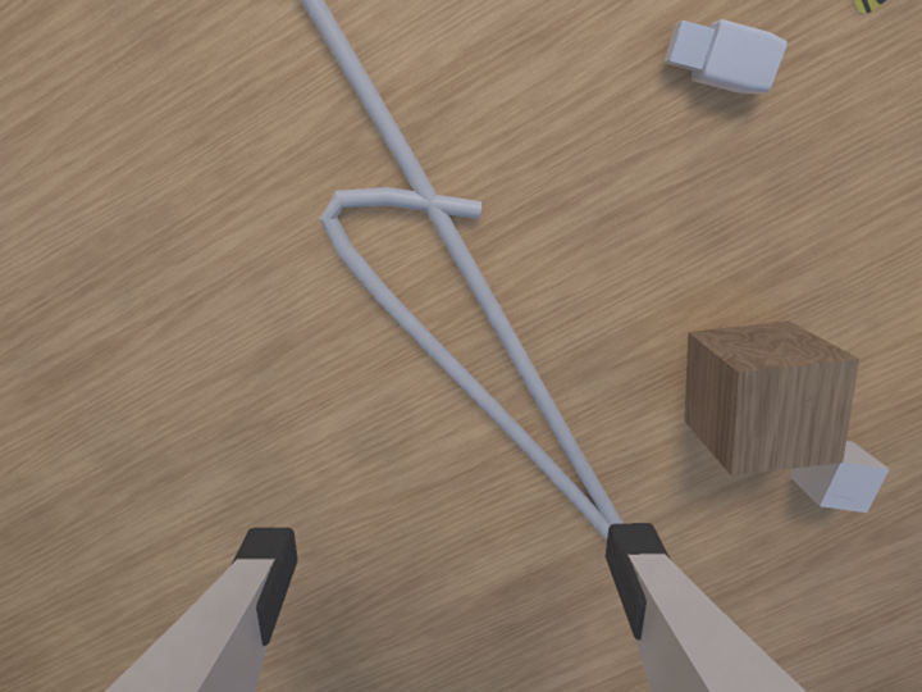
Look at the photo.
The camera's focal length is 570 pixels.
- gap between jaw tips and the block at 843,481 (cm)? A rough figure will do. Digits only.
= 17
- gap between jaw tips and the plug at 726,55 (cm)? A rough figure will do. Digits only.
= 16
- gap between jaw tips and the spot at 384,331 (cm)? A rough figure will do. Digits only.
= 10
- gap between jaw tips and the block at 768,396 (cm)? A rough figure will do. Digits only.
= 12
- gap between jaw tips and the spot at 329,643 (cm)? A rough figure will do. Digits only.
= 17
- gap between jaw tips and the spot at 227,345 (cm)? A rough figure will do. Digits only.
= 12
